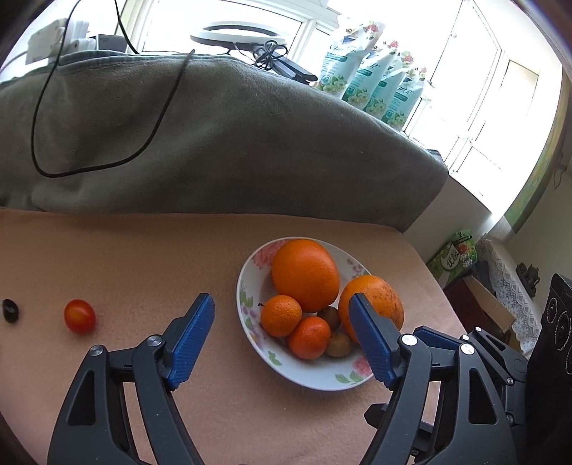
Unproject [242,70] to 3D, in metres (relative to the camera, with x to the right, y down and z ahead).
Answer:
(-0.038, -0.162, 0.166)

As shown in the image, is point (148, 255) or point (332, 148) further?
point (332, 148)

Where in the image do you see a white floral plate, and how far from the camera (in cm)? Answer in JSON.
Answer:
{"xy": [321, 383], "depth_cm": 15.2}

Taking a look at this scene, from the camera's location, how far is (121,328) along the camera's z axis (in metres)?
0.145

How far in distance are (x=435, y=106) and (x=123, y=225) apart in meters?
1.718

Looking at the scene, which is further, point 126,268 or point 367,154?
point 367,154

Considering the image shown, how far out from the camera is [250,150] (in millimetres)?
213

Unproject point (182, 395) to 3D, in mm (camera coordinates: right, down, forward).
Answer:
(-80, 126, 129)

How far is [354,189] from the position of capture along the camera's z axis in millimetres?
318

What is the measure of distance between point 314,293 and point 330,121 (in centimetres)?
18.7

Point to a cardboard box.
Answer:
(482, 303)

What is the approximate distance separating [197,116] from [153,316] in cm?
19.1

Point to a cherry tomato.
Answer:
(79,316)

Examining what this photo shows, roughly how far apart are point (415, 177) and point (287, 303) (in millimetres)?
324

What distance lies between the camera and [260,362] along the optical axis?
0.175m

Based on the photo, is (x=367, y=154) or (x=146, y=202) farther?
(x=367, y=154)

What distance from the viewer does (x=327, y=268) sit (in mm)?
201

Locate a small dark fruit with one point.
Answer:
[10,310]

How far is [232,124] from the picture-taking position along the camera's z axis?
0.185 metres

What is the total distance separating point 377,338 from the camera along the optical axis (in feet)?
0.251

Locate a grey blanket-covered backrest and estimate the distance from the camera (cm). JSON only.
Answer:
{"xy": [214, 142], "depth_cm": 19.1}

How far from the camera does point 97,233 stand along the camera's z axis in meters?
0.191
